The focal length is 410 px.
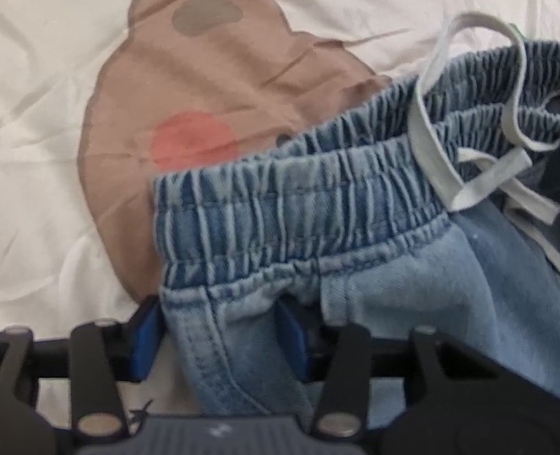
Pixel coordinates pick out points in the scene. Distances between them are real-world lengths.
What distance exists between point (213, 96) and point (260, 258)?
7.2 centimetres

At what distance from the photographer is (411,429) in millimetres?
57

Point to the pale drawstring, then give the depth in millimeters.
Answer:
(471, 162), 147 millimeters

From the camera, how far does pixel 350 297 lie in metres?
0.125

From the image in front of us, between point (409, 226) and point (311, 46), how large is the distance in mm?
106

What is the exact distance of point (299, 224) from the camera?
4.92 inches

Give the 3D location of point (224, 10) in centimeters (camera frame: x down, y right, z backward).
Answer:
(-9.9, -2.3, -16.4)

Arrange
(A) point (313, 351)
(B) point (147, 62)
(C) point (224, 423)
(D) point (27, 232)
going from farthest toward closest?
1. (B) point (147, 62)
2. (D) point (27, 232)
3. (A) point (313, 351)
4. (C) point (224, 423)

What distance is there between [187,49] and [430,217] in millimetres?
116

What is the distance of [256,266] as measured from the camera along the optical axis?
12.4 centimetres

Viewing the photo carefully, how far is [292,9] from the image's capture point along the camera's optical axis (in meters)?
0.181

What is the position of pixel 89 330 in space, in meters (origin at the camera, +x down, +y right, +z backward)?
(0.026, -0.046, -0.088)

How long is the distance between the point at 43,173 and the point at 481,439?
145 mm

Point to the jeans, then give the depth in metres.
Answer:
(362, 260), 0.127 metres

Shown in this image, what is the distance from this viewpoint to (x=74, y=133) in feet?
0.423

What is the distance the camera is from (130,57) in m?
0.142

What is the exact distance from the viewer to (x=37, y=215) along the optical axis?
0.121 metres

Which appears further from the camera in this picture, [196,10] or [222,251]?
[196,10]

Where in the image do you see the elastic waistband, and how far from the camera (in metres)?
[307, 195], 0.125 metres

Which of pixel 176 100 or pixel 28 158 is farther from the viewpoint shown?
pixel 176 100
